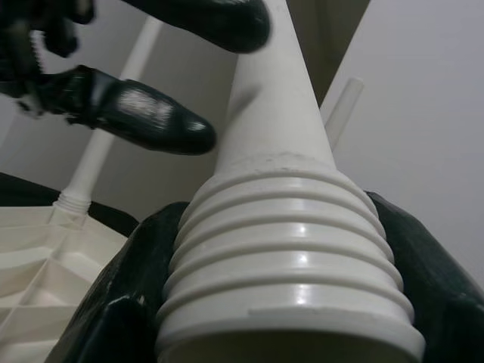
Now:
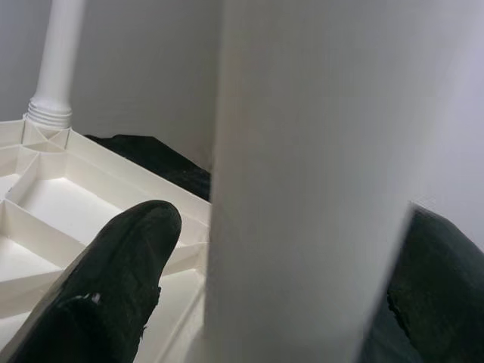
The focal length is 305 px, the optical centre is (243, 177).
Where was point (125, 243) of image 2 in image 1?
on the gripper
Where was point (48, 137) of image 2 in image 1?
[72, 219]
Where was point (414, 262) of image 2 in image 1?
on the gripper
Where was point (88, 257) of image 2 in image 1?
on the gripper
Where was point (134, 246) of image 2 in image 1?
on the gripper
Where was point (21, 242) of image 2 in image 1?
[56, 290]
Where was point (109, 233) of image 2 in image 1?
on the gripper
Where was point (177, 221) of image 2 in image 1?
on the gripper
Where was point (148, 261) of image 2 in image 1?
on the gripper
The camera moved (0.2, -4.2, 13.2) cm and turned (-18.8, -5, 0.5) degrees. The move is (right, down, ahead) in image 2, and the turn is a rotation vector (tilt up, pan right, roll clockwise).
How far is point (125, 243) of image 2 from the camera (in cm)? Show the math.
In image 1: it moves with the camera, so can't triangulate
Estimated depth ≈ 6.8 cm
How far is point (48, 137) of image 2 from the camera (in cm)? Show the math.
In image 1: (72, 219)
Lens distortion: small
Without the rotation = (72, 219) rotated by (18.8, 5, -0.5) degrees = (104, 120)
Parallax in x = 104 − 48 = 56 px
Pixels from centre = 104 − 243 = -139 px
Depth = (focal length × move right − pixels from centre × move ahead) ÷ parallax = (305 × 0.2 − (-139) × 13.2) ÷ 56 = (61 − (-1834.8)) ÷ 56 = 1895.8 ÷ 56 = 33.9 cm
